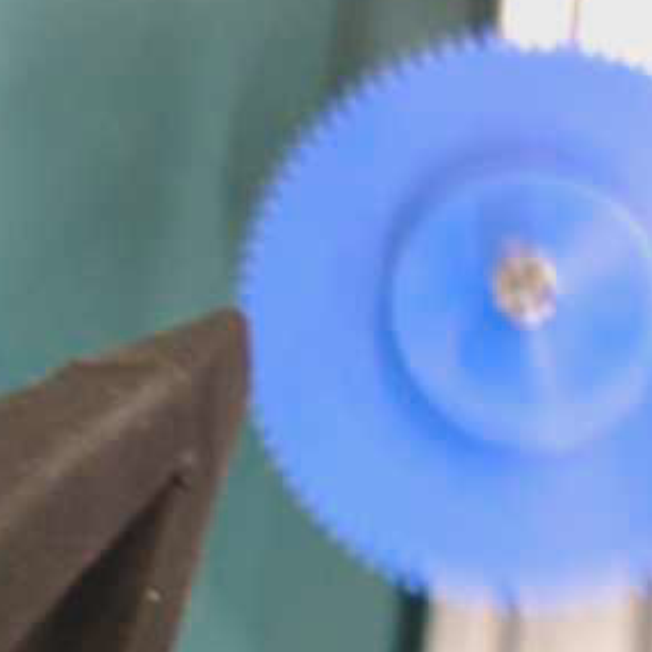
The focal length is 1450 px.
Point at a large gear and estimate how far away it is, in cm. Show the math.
Location: (502, 249)
Endpoints: (415, 586), (621, 64)
Apparent span = sqrt((621 - 415)**2 + (586 - 64)**2) = 561 px
Actual span ~ 11.7 cm
Depth = focal length * actual span / apparent span = 1450 * 11.7 / 561 = 30.2 cm
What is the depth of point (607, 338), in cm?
29.2
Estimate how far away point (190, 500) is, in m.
0.146
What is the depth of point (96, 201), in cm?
36.3
